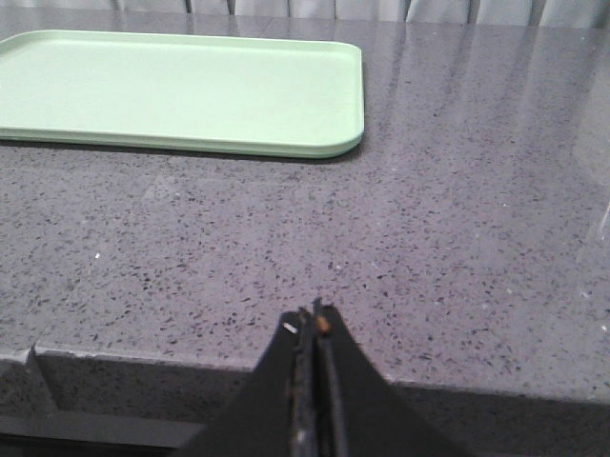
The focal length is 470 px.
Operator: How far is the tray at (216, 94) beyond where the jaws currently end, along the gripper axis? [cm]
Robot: 31.3
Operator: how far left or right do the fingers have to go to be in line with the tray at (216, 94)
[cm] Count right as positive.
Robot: -7.8
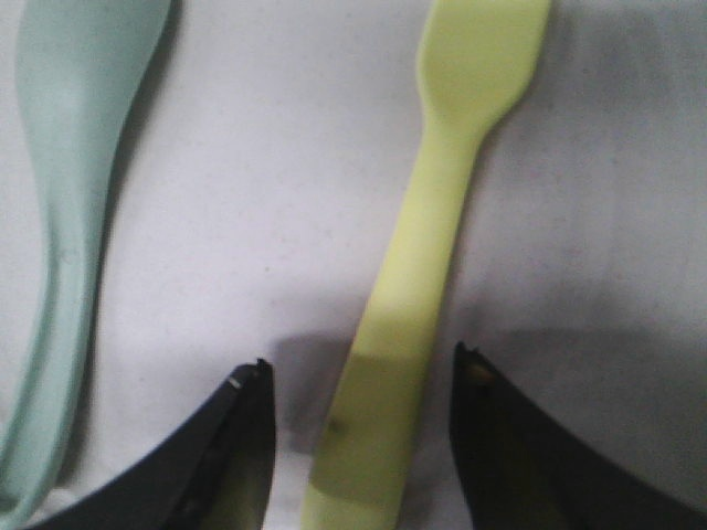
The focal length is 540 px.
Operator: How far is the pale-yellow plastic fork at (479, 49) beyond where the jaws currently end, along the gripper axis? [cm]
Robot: 2.5
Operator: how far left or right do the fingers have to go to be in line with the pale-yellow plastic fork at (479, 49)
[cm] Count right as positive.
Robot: 2.4
